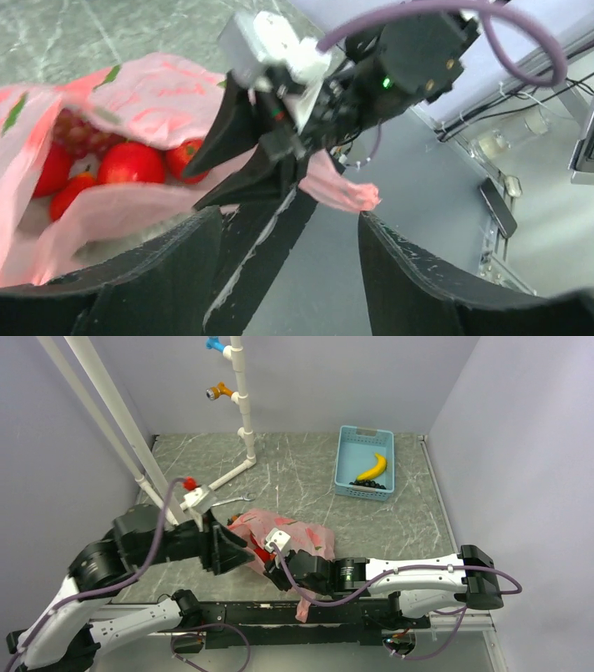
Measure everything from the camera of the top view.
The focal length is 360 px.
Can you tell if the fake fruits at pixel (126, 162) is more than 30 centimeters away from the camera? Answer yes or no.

Yes.

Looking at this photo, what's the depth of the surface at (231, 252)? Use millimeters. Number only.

525

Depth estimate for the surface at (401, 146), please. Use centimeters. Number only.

82.1

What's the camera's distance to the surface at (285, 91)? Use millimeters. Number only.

227

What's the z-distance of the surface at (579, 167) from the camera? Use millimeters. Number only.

580

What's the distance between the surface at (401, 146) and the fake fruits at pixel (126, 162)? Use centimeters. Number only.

59.8

